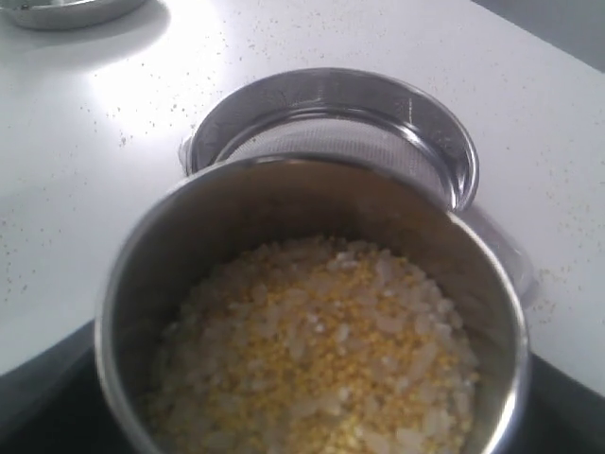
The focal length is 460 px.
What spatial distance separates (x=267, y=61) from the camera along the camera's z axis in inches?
21.52

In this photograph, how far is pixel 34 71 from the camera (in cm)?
53.3

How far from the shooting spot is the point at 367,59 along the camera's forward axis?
0.549 meters

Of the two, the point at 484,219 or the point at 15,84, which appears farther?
the point at 15,84

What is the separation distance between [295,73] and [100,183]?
0.642ft

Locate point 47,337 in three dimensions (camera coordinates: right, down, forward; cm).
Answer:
(-16.8, 8.6, 31.1)

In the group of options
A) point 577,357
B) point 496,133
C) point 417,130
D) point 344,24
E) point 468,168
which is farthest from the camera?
point 344,24

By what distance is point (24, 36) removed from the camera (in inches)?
23.25

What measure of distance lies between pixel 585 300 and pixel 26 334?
0.381 m

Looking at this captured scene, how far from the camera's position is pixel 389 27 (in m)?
0.602

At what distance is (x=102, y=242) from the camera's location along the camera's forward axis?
14.33 inches

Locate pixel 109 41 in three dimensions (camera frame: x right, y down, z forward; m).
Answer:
(-0.238, -0.206, 0.582)

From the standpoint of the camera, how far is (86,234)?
0.370 m

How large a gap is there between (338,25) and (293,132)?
0.248m

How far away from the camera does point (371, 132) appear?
17.07 inches

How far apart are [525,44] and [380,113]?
262 millimetres

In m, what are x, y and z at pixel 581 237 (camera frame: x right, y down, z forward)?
(0.217, 0.023, 0.365)

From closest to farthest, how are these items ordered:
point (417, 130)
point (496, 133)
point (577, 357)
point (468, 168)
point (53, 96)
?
point (577, 357), point (468, 168), point (417, 130), point (496, 133), point (53, 96)

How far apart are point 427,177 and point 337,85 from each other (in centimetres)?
11.9

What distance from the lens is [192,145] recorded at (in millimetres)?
351

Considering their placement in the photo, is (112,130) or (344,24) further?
(344,24)

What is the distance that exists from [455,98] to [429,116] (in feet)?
0.393

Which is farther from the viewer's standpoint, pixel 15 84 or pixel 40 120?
pixel 15 84
